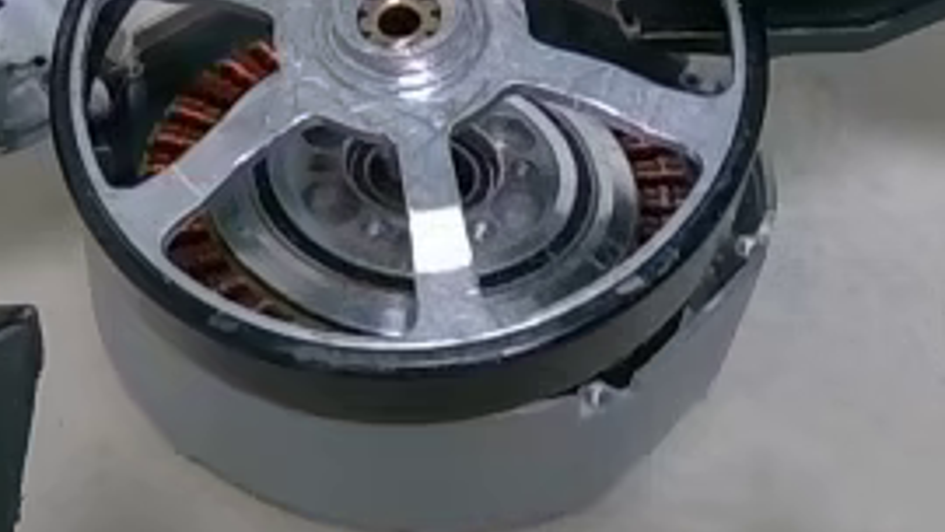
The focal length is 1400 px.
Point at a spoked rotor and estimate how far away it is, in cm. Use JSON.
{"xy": [414, 117], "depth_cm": 14.5}
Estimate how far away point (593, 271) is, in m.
0.146
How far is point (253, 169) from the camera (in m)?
0.158
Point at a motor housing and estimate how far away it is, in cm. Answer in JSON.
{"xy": [397, 432], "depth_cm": 15.4}
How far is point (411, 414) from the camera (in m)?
0.145
